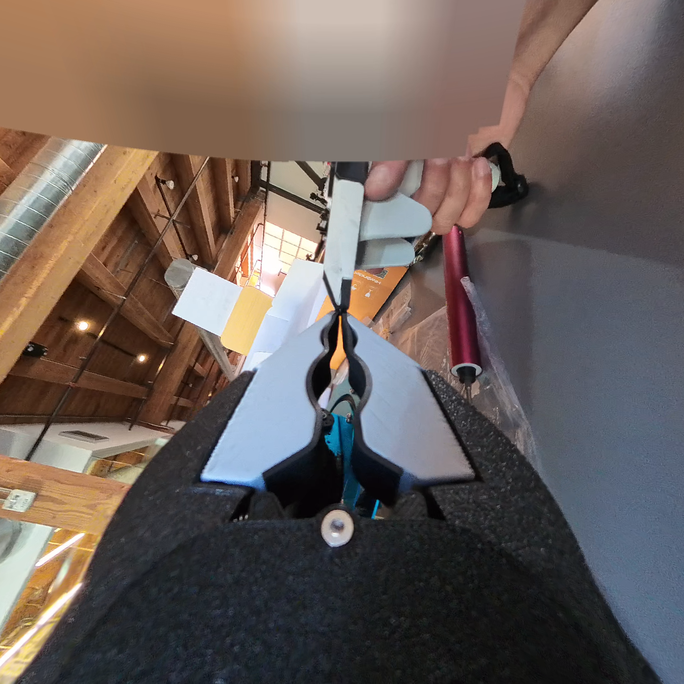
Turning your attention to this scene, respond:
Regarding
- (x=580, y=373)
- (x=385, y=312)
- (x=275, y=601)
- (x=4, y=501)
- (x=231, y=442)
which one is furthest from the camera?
(x=4, y=501)

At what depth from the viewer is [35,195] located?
2056mm

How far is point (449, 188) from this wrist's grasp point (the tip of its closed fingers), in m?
0.119

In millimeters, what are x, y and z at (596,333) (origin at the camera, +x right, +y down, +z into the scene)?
(118, -4, 133)

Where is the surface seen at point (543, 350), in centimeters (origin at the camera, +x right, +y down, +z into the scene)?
(10.9, 0.5, 15.6)

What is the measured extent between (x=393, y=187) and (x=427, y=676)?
0.179m

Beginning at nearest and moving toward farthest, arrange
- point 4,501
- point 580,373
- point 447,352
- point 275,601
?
point 275,601 < point 580,373 < point 447,352 < point 4,501

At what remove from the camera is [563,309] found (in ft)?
0.501

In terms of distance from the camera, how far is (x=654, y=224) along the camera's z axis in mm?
126

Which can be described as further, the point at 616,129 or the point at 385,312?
the point at 385,312

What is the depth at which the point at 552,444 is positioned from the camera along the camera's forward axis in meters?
0.134

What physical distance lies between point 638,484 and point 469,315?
5.21 inches

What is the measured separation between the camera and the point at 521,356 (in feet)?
0.550

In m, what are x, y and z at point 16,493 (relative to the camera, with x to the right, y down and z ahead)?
(-2.158, 1.004, 1.901)

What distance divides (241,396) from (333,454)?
0.313ft

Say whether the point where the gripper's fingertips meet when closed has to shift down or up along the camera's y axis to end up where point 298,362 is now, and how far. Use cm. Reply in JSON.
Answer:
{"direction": "down", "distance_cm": 2.1}

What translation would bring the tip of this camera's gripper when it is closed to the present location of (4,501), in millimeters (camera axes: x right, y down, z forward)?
(-2271, 1088, 1780)

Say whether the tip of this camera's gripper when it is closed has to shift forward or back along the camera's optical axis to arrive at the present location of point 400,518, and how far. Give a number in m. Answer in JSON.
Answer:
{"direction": "back", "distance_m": 0.096}

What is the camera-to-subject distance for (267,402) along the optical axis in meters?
0.083

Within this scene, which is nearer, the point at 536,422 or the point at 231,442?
the point at 231,442

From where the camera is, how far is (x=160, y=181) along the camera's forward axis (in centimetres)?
429.8

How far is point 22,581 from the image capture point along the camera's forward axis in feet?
9.611

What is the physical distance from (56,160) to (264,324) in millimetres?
2564

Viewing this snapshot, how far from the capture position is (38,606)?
3.372 metres

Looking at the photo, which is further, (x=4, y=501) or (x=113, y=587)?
(x=4, y=501)

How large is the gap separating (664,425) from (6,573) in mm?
5060

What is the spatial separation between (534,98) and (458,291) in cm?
19.1
